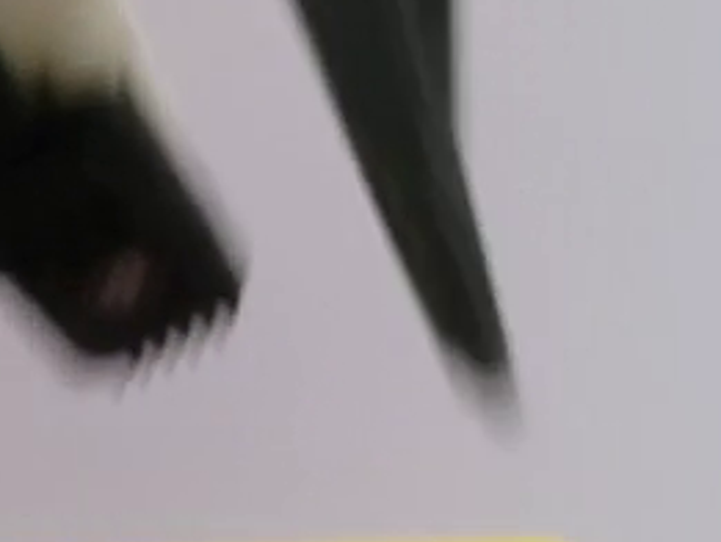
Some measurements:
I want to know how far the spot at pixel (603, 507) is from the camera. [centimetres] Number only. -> 64.3
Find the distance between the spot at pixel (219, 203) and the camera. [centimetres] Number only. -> 73.3
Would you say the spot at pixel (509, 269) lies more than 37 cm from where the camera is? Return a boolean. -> True
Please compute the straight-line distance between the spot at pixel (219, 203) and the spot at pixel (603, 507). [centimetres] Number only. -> 25.0
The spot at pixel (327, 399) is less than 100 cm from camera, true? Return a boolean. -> True
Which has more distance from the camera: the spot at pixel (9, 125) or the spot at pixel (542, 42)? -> spot at pixel (542, 42)
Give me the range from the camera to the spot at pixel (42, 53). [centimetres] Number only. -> 20.8
